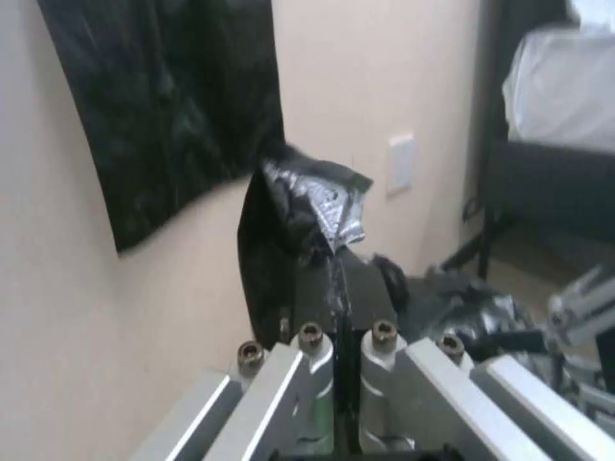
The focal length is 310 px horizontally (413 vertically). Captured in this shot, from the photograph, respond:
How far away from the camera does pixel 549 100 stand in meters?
0.42

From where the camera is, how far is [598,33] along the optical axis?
0.39 metres

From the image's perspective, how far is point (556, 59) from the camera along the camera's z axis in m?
0.42

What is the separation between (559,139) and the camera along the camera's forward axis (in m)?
0.43

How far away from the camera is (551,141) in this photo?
1.418 ft

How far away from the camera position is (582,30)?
0.40 m

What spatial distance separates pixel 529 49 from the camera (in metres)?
0.44
